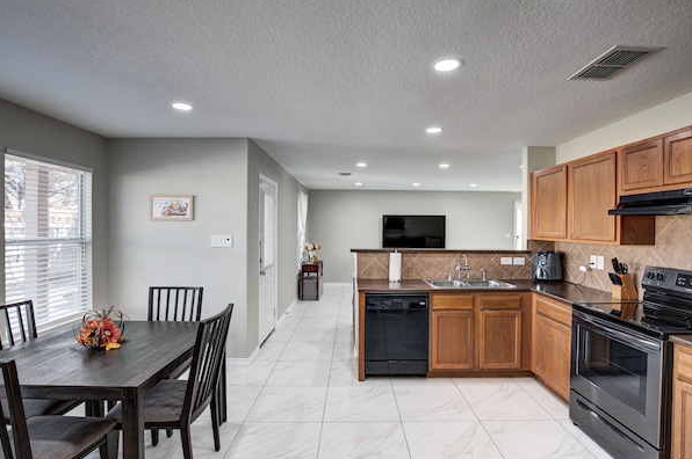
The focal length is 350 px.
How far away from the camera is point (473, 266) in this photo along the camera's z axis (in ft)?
12.9

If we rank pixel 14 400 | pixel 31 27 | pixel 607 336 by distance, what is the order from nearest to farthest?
1. pixel 14 400
2. pixel 31 27
3. pixel 607 336

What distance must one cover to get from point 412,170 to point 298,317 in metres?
3.00

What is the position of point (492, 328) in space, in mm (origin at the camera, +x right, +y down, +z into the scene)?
(1389, 937, 3291)

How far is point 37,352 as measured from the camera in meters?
2.02

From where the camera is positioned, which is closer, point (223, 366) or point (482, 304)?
point (223, 366)

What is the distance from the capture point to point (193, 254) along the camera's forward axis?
3.66m

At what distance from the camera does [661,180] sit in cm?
225

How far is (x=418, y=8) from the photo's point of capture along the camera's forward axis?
146cm

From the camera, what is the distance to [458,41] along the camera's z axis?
1.70 meters

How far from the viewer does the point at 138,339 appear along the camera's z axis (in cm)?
232

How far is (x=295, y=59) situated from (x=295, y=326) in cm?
404

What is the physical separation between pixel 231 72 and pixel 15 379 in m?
1.79

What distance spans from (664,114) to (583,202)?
817 millimetres

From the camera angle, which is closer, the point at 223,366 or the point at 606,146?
the point at 223,366

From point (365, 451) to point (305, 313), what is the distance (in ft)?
12.2

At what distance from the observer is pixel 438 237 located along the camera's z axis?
8.40 metres

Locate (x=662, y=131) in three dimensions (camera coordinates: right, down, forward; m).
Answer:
(2.34, -0.72, 2.54)

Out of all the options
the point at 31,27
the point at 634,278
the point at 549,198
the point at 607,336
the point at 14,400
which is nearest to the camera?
the point at 14,400

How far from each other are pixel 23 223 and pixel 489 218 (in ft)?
27.6

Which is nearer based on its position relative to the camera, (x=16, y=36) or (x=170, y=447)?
(x=16, y=36)

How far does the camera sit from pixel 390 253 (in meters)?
3.85

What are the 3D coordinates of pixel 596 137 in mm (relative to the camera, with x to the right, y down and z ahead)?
(2370, -874, 3267)
